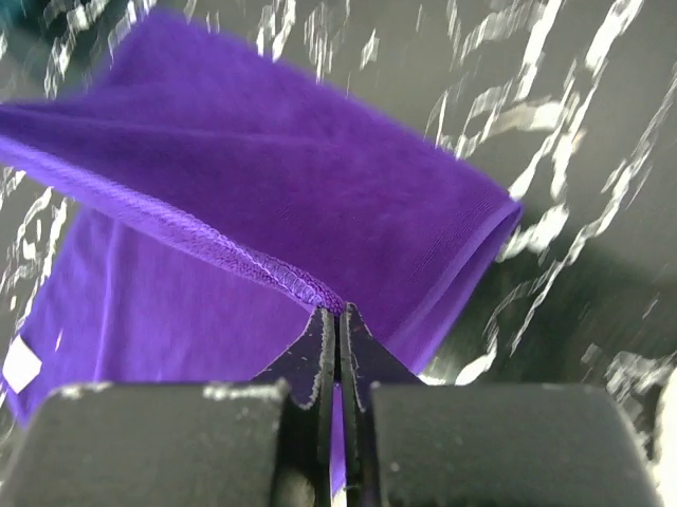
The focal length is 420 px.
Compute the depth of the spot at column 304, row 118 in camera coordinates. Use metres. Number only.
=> 0.276
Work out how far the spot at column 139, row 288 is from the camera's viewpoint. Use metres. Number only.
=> 0.313
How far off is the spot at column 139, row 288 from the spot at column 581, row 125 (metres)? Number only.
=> 0.315
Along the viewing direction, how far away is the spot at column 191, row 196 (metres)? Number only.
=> 0.277
